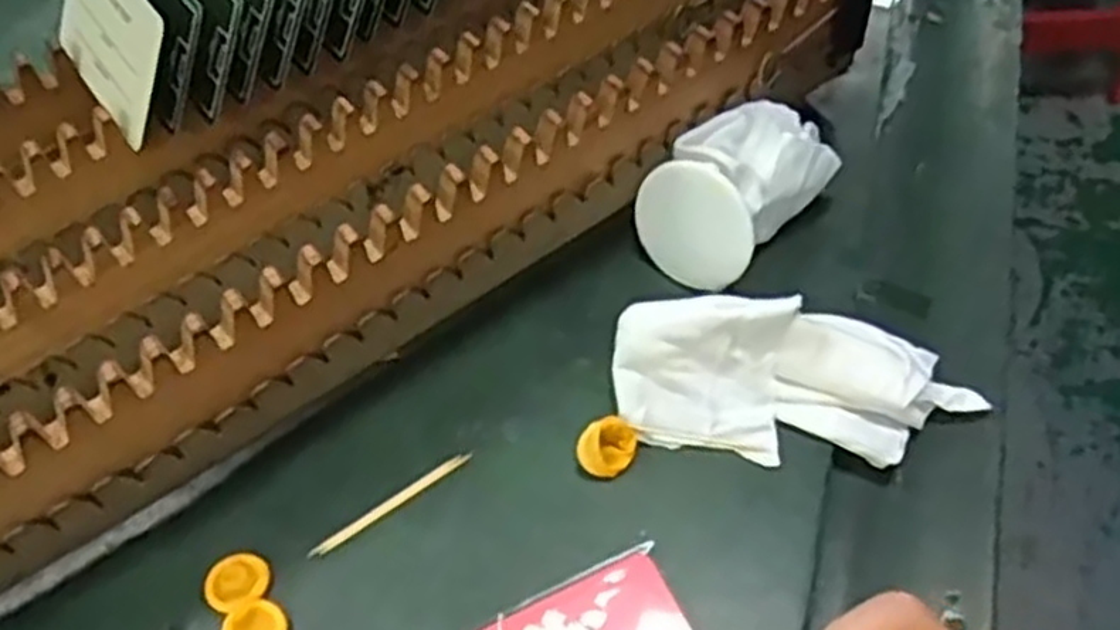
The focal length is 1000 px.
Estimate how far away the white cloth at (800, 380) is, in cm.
36.1
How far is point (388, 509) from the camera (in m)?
0.35
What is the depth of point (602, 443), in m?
0.35
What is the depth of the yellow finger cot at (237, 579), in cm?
34.3
